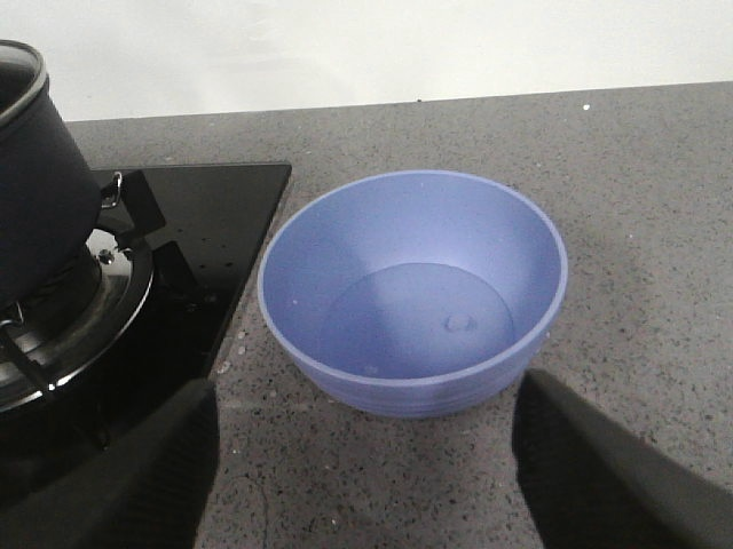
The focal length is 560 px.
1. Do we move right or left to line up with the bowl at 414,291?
Right.
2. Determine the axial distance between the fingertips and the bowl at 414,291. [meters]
0.213 m in the pointing direction.
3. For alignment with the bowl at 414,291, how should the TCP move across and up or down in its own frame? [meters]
Shift 0.029 m to the right and 0.064 m down.
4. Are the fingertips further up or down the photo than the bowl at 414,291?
In the photo, the fingertips appear further down.
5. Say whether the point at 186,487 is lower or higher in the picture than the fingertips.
In the picture, the point at 186,487 appears lower than the fingertips.
